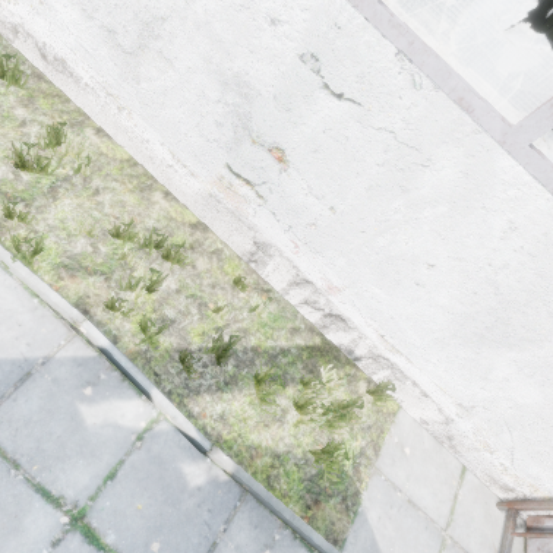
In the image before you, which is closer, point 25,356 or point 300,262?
point 25,356

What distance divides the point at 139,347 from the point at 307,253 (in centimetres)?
179

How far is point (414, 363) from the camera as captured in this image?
480cm

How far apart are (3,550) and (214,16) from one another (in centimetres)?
406

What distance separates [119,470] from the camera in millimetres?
3671

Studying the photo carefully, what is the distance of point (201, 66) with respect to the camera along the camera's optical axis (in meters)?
3.76

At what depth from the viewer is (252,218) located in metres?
4.62

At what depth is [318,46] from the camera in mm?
3200

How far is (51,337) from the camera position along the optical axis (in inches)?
149

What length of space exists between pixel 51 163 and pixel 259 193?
2084 millimetres

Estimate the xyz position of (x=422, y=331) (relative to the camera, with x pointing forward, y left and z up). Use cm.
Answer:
(447, -132, -49)

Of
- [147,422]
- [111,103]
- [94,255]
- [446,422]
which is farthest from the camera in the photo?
[446,422]

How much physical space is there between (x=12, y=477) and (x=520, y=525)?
5199 mm

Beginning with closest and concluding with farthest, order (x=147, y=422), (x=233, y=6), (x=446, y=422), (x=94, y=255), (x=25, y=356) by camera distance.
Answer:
(x=233, y=6) < (x=25, y=356) < (x=147, y=422) < (x=94, y=255) < (x=446, y=422)

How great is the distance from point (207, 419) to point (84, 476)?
43.1 inches

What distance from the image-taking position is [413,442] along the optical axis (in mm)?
5240

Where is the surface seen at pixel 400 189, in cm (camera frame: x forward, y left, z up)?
(362, -93, 67)

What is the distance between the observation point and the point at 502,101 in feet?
30.8

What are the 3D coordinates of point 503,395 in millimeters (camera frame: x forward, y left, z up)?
(4489, -2035, -1064)

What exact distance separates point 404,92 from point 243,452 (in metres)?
3.21

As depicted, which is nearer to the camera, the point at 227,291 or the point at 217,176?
the point at 217,176

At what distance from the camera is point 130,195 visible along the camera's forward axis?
4.71 m

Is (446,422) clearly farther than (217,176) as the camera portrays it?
Yes
